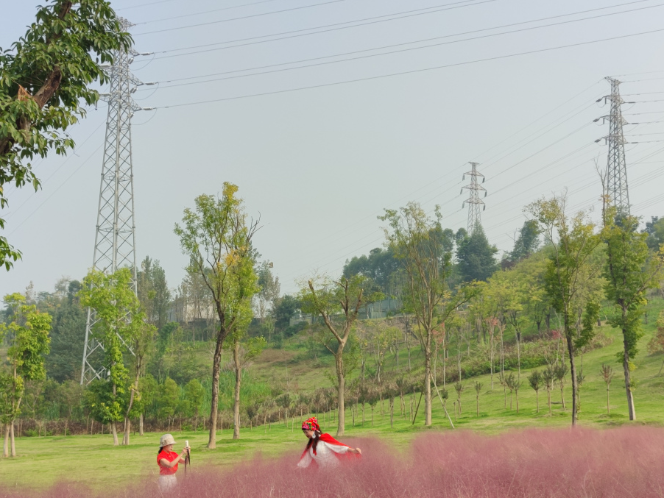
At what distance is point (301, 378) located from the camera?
67.3 meters

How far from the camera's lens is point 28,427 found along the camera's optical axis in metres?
49.4

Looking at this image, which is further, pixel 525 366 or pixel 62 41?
pixel 525 366

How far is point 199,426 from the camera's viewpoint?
1846 inches

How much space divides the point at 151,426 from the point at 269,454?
116ft

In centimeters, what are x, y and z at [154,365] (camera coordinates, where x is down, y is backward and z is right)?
(1142, -6303, -1737)

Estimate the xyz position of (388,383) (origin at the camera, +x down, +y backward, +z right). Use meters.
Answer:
(10.42, -50.63, 4.25)

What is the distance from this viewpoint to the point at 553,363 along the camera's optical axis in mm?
39543

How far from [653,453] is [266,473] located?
269 inches

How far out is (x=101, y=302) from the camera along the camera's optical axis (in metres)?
34.8

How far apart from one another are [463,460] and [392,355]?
5628 cm

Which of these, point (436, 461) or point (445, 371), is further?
point (445, 371)

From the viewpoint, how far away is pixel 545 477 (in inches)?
404

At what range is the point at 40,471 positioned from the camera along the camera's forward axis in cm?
2053

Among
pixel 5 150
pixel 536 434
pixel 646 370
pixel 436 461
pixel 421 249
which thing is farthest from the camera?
pixel 646 370

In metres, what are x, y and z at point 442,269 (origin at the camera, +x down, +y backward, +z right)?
(1.08, -33.56, 5.54)

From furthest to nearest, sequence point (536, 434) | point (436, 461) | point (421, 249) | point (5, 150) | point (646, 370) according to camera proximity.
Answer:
1. point (646, 370)
2. point (421, 249)
3. point (536, 434)
4. point (436, 461)
5. point (5, 150)

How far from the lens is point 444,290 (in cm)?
3351

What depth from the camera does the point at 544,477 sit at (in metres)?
10.3

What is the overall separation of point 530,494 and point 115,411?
1164 inches

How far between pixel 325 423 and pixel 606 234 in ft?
65.1

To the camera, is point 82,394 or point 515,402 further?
point 82,394

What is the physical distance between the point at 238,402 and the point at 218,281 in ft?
27.4
